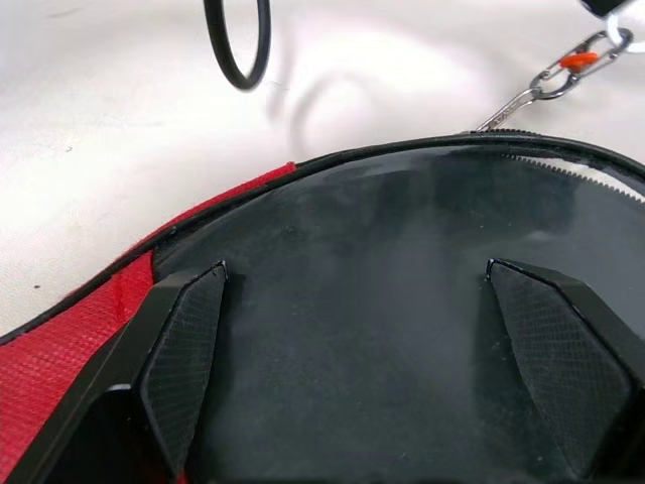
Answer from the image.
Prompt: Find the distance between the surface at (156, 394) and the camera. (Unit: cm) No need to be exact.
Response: 6 centimeters.

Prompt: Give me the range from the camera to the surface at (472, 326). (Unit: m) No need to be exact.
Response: 0.10 meters.

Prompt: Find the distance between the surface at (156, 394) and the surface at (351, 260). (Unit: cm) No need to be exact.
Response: 6 centimeters.

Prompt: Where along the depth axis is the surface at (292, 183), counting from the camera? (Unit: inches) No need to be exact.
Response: 5 inches.

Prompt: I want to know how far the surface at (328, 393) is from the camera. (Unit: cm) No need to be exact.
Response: 9 centimeters.

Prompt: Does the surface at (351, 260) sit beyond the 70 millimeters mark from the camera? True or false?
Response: True.

